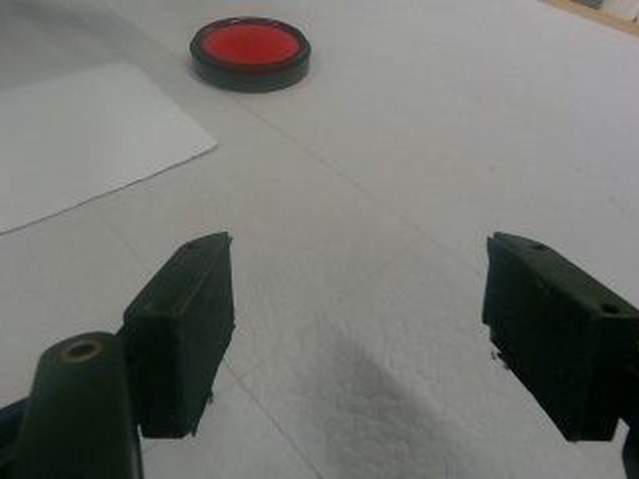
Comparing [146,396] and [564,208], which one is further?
[564,208]

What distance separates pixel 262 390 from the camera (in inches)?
5.06

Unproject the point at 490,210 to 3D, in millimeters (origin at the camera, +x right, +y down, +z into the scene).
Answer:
(74, -13, 187)

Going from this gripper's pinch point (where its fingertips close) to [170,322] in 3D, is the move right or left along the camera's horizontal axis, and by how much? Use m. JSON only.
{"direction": "left", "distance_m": 0.032}

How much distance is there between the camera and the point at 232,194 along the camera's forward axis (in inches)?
7.21

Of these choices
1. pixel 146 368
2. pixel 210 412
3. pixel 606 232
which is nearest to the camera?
pixel 146 368

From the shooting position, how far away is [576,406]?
6.9 centimetres

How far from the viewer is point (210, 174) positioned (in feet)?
0.624

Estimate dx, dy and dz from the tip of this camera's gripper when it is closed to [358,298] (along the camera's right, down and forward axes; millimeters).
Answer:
(4, 14, 40)

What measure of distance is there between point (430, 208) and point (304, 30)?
178mm

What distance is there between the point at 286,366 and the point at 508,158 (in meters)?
0.153

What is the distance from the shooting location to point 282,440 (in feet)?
0.392

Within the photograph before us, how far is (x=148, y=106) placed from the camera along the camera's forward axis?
0.726 ft

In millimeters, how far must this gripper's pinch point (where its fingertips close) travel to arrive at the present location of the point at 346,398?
44

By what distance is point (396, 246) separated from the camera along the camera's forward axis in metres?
0.170

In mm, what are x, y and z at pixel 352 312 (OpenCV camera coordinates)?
(11, 25, 148)

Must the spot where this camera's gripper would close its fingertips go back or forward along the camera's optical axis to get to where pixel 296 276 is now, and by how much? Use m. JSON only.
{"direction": "forward", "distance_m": 0.045}

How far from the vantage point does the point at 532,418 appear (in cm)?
12.8

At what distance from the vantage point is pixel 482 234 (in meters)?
0.177

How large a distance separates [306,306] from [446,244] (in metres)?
0.063

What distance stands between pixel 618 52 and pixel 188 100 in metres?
0.297

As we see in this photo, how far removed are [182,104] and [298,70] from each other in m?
0.066

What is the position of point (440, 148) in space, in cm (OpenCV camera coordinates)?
(6.0, -4.5, 21.5)

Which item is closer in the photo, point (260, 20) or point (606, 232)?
point (606, 232)

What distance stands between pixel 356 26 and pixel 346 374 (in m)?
0.257

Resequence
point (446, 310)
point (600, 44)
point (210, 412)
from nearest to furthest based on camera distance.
point (210, 412)
point (446, 310)
point (600, 44)

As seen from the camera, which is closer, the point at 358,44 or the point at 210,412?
the point at 210,412
